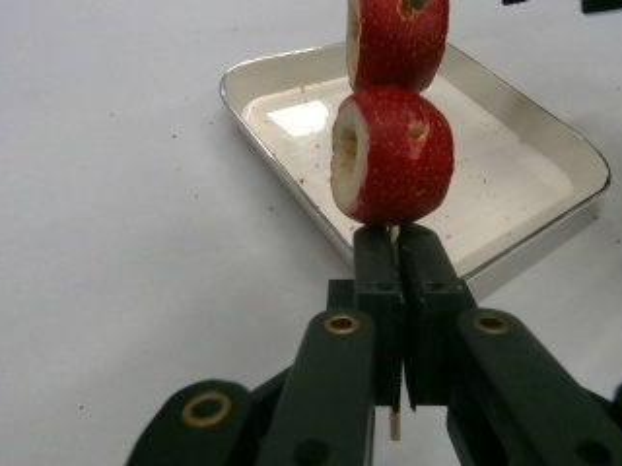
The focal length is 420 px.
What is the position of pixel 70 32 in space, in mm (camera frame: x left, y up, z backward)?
(134, 113, -245)

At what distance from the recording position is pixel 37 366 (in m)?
0.128

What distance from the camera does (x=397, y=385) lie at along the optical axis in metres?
0.076

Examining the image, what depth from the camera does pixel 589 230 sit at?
0.187m

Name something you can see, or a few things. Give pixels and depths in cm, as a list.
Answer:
- tray [558, 154]: 21.1 cm

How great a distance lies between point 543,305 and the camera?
15.7 cm

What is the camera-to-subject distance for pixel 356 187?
88 millimetres

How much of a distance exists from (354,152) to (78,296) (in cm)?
10.5

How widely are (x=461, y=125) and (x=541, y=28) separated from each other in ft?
0.644

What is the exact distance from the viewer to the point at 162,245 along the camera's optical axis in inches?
6.24

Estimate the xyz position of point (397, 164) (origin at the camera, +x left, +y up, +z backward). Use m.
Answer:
(-0.017, 0.014, -0.082)

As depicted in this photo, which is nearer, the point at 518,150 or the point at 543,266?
the point at 543,266

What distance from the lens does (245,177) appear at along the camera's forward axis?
0.186 metres

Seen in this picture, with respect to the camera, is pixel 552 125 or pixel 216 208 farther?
pixel 552 125

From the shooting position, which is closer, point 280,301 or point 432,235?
point 432,235

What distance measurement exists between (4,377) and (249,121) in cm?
13.7

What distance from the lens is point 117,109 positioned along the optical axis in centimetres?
20.6

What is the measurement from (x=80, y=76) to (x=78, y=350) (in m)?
0.151
